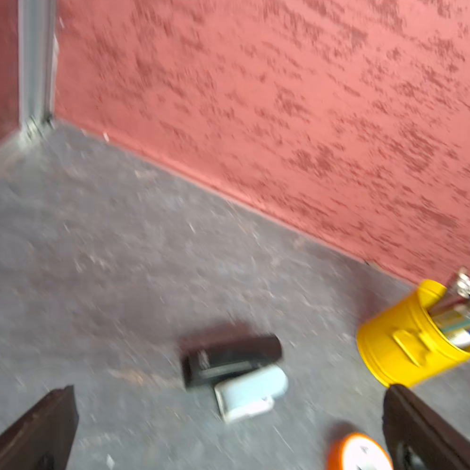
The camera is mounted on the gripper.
Would a sideways shift to the camera's right take the gripper toward or away from the sealing tape roll?
[a] toward
[b] away from
[a]
Would turning the camera to the left make the sealing tape roll drift toward the edge of the frame?
[a] no
[b] yes
[b]
